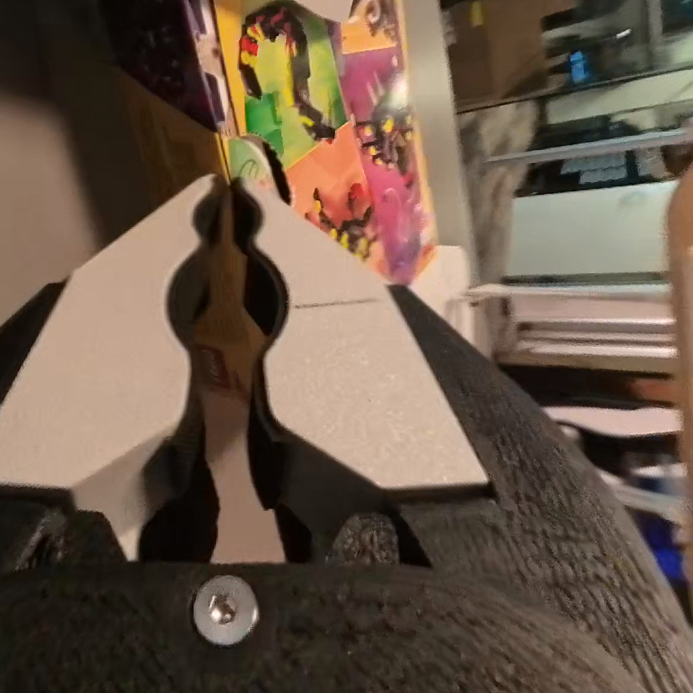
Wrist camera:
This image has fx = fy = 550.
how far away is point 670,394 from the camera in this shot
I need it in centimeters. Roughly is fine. 243 cm
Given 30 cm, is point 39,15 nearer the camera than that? yes
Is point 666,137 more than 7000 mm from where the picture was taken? no
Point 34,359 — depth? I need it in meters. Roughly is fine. 0.08 m
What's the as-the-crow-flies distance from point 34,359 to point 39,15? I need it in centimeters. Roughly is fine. 11 cm
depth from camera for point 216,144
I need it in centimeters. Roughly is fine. 14 cm
